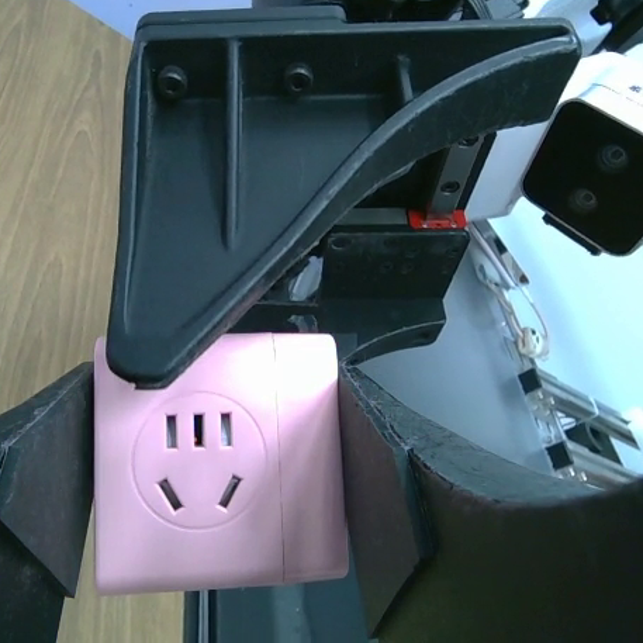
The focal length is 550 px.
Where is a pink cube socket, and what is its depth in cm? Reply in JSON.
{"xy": [211, 466], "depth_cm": 12.8}
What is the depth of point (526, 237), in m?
0.965
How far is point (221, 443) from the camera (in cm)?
13.0
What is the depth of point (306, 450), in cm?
13.0
